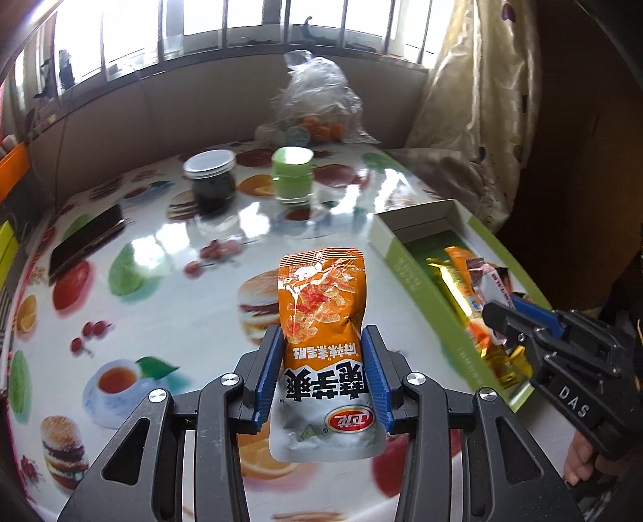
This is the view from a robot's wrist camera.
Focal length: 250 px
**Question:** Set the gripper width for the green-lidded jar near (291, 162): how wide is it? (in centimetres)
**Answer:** around 5.3 centimetres

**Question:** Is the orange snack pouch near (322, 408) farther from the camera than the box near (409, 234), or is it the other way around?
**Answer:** the box

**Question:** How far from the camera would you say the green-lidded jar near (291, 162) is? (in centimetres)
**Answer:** around 28.0 centimetres

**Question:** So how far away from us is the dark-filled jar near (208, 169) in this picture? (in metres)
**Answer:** around 0.268 metres

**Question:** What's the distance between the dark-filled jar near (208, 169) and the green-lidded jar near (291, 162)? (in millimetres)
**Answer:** around 105 millimetres

